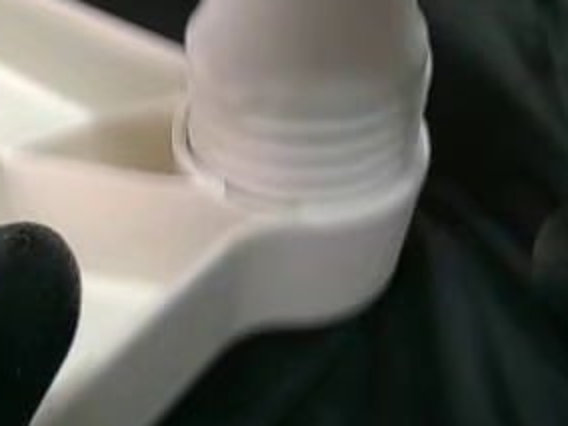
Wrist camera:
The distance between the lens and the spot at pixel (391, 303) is 7 in.
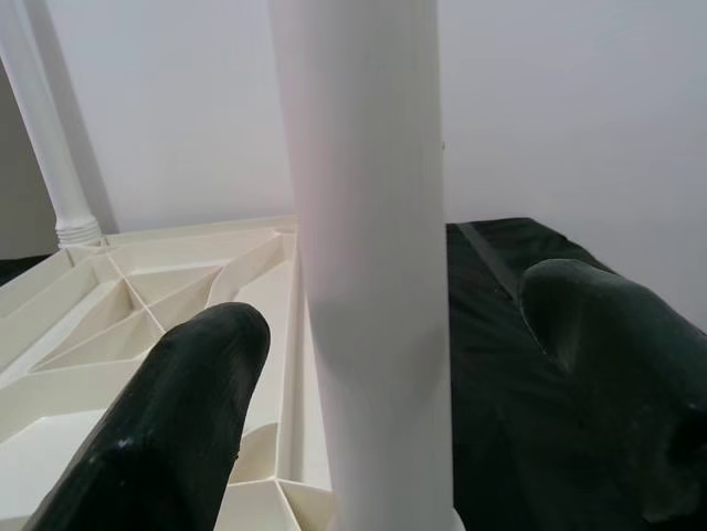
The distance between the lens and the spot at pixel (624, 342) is 3 in.
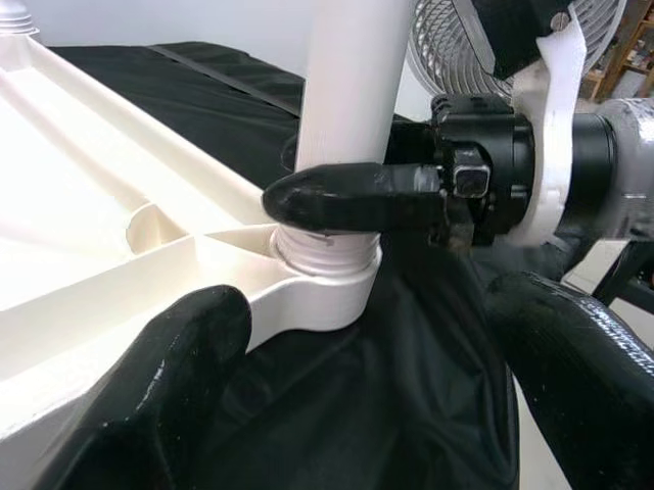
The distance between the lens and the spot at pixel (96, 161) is 9 in.
